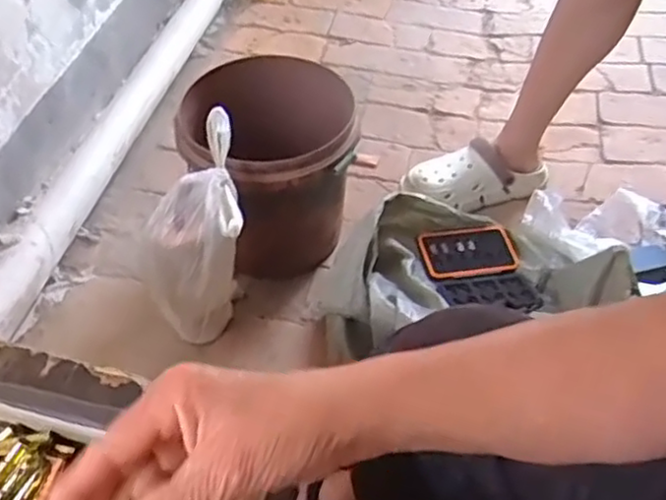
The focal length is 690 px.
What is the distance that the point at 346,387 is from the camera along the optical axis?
0.341 metres

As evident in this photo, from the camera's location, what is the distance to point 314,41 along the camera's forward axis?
156.0 centimetres

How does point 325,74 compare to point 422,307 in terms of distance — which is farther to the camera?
point 325,74

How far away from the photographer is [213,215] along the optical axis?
0.860 m

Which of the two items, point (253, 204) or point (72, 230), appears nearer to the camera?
point (253, 204)

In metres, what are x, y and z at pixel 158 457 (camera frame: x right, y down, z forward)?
(-0.086, 0.103, 0.347)

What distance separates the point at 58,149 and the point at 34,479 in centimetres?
84.2

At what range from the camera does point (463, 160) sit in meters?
1.165

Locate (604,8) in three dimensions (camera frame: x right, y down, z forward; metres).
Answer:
(0.388, -0.345, 0.965)

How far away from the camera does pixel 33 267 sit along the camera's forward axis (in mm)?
1032

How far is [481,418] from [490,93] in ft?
4.008

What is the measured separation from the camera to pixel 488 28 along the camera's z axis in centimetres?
168.7

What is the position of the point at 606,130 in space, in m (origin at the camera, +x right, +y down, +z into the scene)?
(0.538, -0.235, 1.336)

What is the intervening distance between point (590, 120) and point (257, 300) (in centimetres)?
77.1

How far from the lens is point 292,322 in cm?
104.0

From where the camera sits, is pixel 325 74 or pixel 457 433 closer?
pixel 457 433

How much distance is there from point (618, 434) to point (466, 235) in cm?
56.4

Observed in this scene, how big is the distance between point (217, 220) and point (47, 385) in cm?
36.3

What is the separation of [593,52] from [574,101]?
372 mm

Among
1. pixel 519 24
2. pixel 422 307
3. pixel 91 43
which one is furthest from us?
pixel 519 24

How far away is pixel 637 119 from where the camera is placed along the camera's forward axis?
134.4 centimetres

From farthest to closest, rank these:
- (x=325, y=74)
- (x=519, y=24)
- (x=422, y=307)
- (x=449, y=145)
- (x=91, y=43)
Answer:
(x=519, y=24) → (x=449, y=145) → (x=91, y=43) → (x=325, y=74) → (x=422, y=307)

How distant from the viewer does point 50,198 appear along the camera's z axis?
1.092 m
